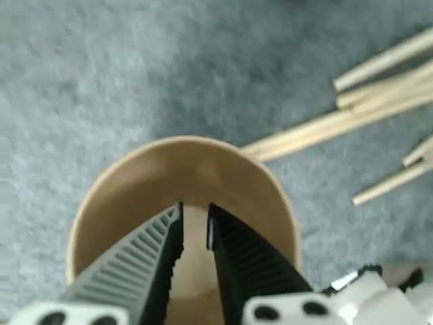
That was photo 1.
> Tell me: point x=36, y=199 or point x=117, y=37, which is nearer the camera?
point x=117, y=37
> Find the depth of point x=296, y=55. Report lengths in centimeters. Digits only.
15.3
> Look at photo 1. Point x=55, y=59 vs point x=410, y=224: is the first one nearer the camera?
Yes
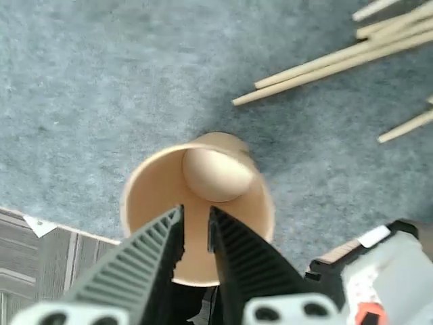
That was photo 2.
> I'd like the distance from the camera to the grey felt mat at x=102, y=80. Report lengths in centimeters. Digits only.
20.8
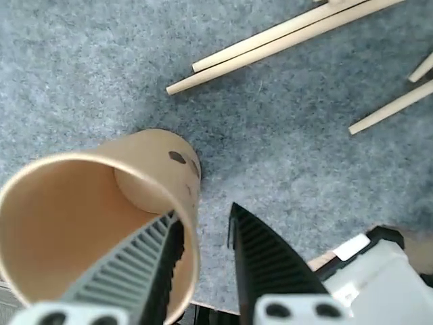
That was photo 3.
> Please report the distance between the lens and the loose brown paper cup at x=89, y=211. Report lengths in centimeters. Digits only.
16.2
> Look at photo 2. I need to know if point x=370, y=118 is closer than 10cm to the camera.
No
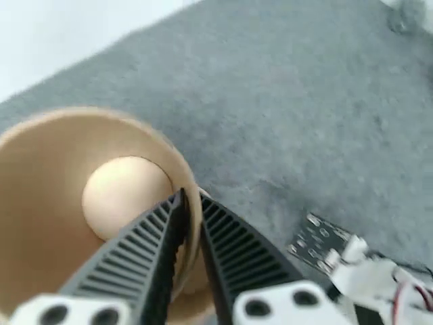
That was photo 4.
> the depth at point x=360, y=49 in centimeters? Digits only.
40.0
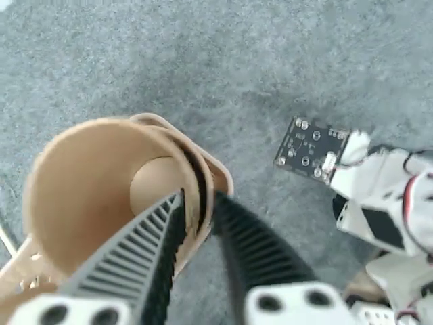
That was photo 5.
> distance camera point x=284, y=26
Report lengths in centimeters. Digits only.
29.2
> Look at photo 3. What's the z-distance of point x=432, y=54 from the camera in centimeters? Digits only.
15.6
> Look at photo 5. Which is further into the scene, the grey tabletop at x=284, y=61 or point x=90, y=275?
grey tabletop at x=284, y=61
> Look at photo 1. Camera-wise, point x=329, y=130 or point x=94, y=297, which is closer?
point x=94, y=297
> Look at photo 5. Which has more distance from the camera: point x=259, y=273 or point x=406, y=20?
point x=406, y=20
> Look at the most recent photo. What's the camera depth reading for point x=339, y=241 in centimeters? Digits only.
28.4
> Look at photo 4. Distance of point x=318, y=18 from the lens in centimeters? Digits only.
40.8
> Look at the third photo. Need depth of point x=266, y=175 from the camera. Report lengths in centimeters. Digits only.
18.7
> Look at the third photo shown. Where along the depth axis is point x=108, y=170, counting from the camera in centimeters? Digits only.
17.7
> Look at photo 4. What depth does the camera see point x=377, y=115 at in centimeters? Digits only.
37.4
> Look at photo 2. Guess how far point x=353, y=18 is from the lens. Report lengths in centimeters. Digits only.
18.6
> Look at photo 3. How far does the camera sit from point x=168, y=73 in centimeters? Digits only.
16.3
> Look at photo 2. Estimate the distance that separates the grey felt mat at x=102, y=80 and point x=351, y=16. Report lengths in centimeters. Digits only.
16.3
